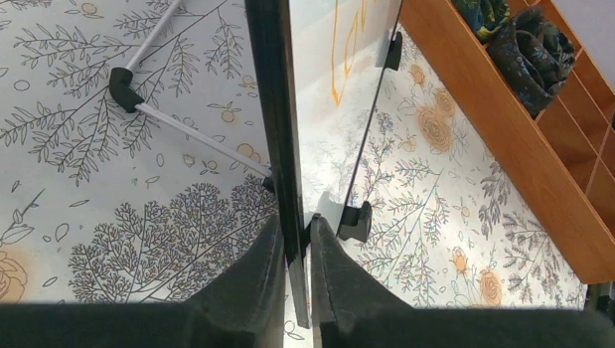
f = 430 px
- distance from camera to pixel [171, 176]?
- 23.0 centimetres.
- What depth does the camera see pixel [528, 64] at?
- 40.5 centimetres.
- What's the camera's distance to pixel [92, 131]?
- 21.5 centimetres.
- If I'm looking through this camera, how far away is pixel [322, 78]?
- 11.6 centimetres.
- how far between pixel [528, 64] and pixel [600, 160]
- 13.8 centimetres.
